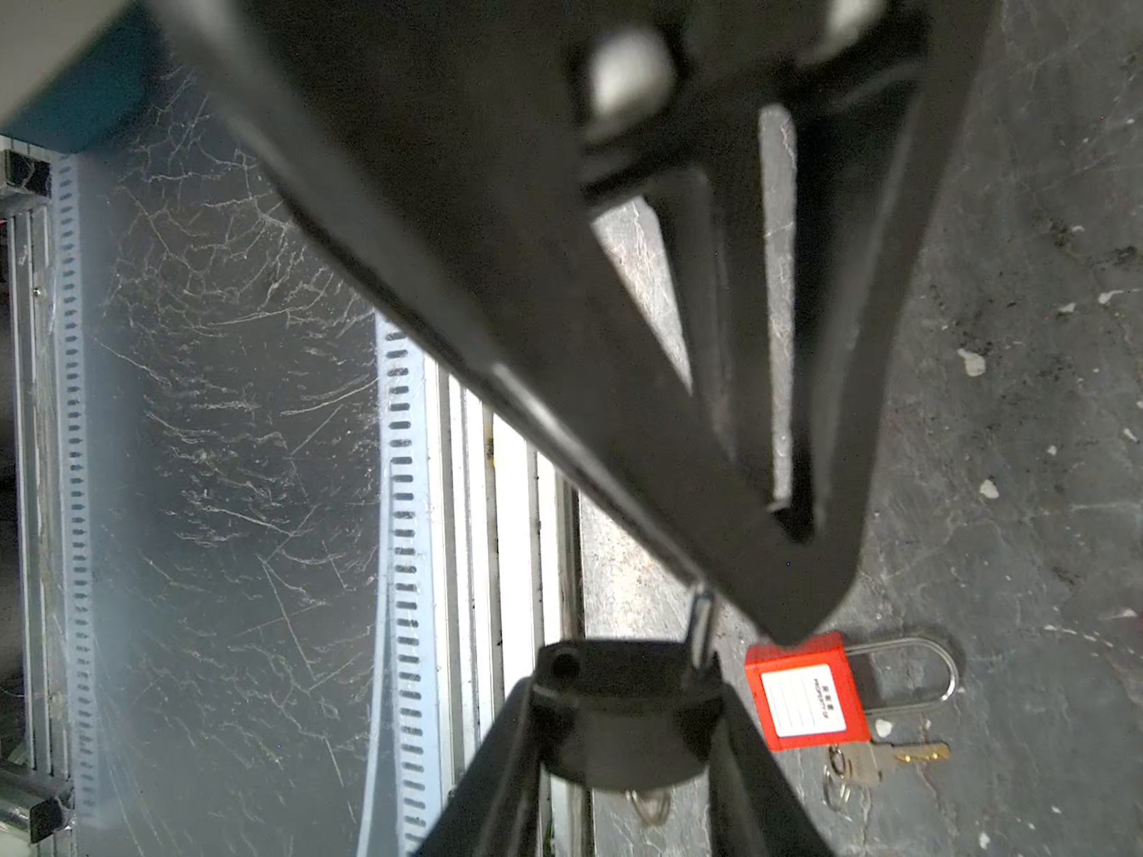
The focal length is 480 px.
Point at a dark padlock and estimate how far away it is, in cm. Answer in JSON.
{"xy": [627, 706], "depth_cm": 7.9}
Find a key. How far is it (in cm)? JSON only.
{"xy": [861, 763], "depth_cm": 22.6}
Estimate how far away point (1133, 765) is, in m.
0.194
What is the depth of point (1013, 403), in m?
0.206
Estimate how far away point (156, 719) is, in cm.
40.0
